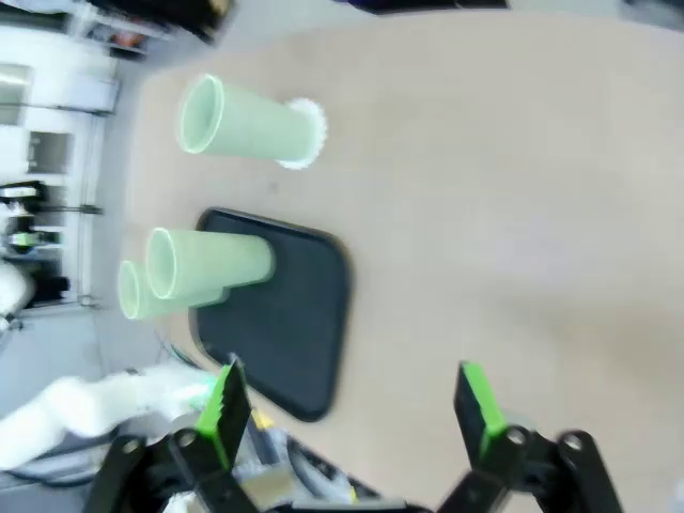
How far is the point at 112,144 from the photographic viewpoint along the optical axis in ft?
10.228

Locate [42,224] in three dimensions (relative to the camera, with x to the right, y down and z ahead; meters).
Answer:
(-3.033, -0.415, 3.007)

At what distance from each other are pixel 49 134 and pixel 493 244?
13.525 ft

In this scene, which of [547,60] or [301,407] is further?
[301,407]

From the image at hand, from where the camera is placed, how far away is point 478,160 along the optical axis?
0.361 m

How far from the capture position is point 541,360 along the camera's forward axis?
1.090 ft

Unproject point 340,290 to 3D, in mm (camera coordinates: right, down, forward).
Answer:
(-8, 28, 466)

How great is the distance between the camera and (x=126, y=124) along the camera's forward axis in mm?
2891

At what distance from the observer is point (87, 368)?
3.546 m

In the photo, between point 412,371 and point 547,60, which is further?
point 412,371

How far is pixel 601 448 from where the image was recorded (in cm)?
28.9

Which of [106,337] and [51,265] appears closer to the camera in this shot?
[51,265]

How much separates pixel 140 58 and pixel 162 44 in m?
0.435

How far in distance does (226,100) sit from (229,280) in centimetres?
23.7

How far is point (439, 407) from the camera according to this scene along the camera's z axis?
1.316 ft

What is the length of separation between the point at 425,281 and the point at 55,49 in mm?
4286

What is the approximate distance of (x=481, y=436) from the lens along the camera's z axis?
100mm
